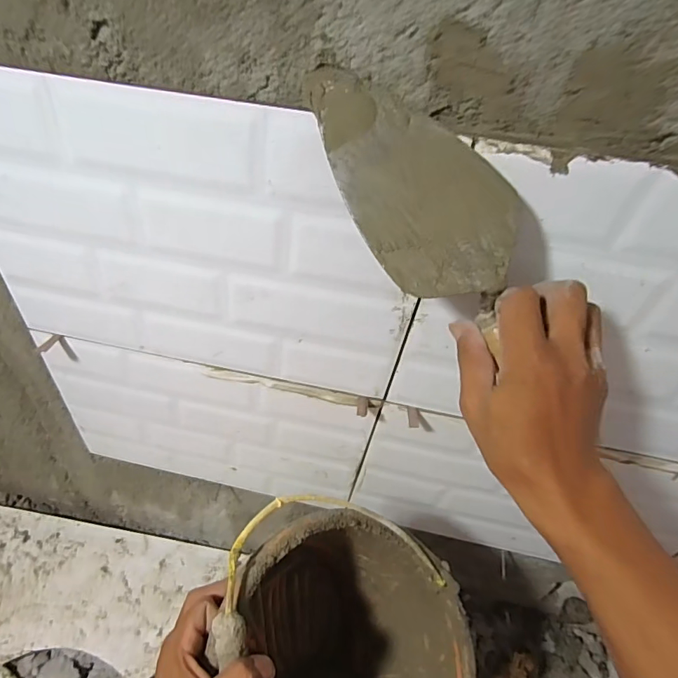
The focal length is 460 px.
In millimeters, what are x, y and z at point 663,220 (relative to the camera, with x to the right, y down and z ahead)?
(206, -71, 337)

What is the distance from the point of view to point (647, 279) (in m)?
0.364

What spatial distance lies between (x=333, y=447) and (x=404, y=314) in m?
0.216

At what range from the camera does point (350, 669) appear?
52.6 cm

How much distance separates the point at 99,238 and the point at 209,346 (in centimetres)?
14.5

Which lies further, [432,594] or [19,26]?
[432,594]

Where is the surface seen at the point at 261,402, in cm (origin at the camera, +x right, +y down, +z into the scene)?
(-9.0, 7.6, 50.8)

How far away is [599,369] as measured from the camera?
294 millimetres

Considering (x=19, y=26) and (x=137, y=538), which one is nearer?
(x=19, y=26)

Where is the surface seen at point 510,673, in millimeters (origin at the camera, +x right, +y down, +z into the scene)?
(281, 553, 707)

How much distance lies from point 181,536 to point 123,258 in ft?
2.137

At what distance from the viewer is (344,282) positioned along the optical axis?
396mm

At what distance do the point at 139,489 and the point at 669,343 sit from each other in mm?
738

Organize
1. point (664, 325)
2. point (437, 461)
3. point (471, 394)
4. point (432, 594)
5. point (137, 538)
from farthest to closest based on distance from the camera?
point (137, 538)
point (437, 461)
point (432, 594)
point (664, 325)
point (471, 394)

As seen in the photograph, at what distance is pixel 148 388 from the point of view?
1.710ft

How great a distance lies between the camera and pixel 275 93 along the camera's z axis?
0.333m

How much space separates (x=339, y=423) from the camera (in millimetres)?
517

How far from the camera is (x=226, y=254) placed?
0.390 metres

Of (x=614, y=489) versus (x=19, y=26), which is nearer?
(x=614, y=489)

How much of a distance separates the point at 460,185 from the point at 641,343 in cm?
21.1

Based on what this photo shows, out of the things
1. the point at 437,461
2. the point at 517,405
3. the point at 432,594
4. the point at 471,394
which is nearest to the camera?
the point at 517,405

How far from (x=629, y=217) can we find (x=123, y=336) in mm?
441

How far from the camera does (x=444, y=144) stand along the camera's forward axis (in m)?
0.317
